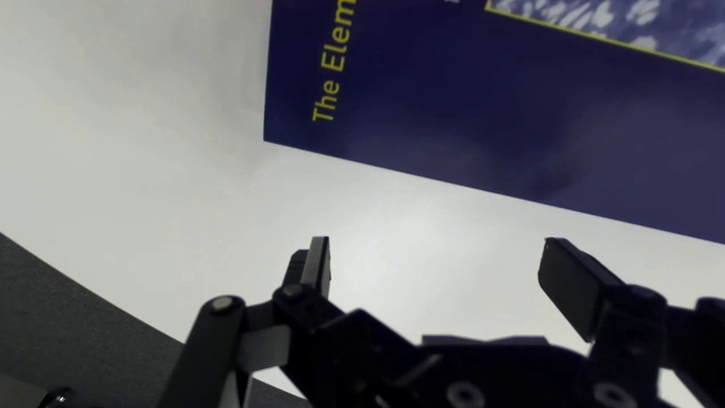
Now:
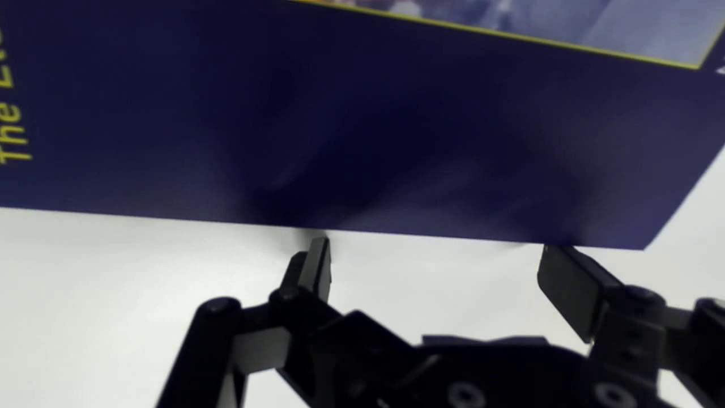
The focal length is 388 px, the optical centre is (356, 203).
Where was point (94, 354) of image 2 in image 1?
[449, 264]
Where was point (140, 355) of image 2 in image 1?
[484, 262]
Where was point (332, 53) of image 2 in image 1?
out of view
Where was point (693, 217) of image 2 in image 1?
out of view
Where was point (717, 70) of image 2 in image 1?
out of view
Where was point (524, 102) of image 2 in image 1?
out of view
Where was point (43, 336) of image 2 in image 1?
[416, 251]
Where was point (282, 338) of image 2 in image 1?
on the gripper
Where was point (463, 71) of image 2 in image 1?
out of view
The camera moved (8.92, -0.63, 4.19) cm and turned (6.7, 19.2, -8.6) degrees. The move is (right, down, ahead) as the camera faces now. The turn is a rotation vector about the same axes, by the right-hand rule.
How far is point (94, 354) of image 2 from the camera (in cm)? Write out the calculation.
Same point in image 1: (449, 264)
Lens distortion: small
Without the rotation = (449, 264) rotated by (-6.7, -19.2, 8.6) degrees = (304, 314)
Shift in x = 304 - 94 = 210 px
Pixels from centre = 304 - 356 = -52 px
Depth = (focal length * move right - pixels from centre * move ahead) / shift = (388 * 8.92 - (-52) * 4.19) / 210 = (3460.96 - (-217.88)) / 210 = 3678.84 / 210 = 17.5 cm
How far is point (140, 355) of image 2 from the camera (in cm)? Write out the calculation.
Same point in image 1: (484, 262)
Lens distortion: small
Without the rotation = (484, 262) rotated by (-6.7, -19.2, 8.6) degrees = (338, 314)
Shift in x = 338 - 140 = 198 px
Pixels from centre = 338 - 356 = -18 px
Depth = (focal length * move right - pixels from centre * move ahead) / shift = (388 * 8.92 - (-18) * 4.19) / 198 = (3460.96 - (-75.42)) / 198 = 3536.38 / 198 = 17.9 cm
